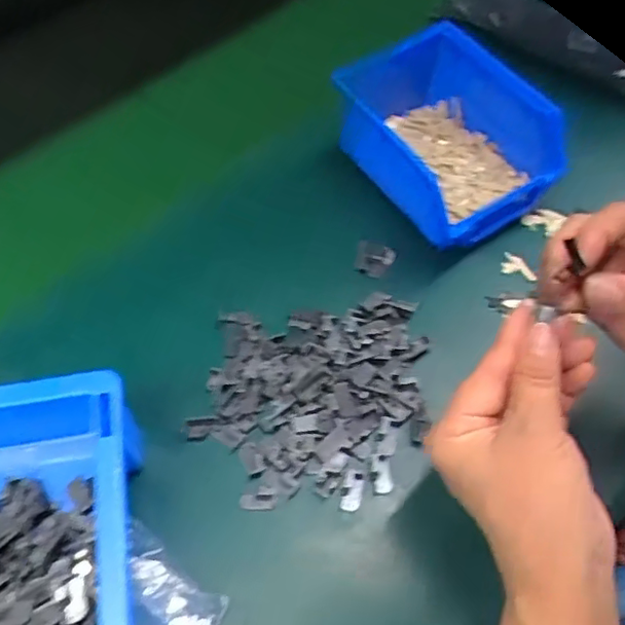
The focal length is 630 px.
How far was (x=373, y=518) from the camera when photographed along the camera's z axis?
13.87 inches

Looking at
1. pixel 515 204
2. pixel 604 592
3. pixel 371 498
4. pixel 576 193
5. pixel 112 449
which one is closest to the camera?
pixel 604 592

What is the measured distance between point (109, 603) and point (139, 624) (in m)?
0.05

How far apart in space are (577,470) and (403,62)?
12.57 inches

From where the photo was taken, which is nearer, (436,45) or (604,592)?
(604,592)

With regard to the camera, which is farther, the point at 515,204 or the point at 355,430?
the point at 515,204

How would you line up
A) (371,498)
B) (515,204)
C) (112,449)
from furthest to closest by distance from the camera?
(515,204) > (371,498) > (112,449)

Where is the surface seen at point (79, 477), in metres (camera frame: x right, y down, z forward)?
(-0.128, 0.091, 0.344)

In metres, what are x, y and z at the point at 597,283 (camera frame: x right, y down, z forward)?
(0.127, -0.013, 0.279)

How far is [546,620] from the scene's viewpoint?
23.6 centimetres

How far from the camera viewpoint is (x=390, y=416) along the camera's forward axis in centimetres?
37.5

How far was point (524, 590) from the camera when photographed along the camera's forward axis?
24.1 cm

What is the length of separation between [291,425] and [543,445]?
0.531 ft

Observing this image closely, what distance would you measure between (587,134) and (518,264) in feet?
0.52

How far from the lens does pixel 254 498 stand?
35.6cm

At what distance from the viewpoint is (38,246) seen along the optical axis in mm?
645

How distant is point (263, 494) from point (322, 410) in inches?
2.35

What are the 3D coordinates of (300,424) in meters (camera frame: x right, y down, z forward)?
(-0.007, 0.066, 0.372)

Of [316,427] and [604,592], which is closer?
[604,592]

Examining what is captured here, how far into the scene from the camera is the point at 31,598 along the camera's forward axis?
0.30 meters

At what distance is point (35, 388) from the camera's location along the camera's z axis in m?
0.32

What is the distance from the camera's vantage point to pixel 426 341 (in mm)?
399

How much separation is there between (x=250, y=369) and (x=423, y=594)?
160 mm
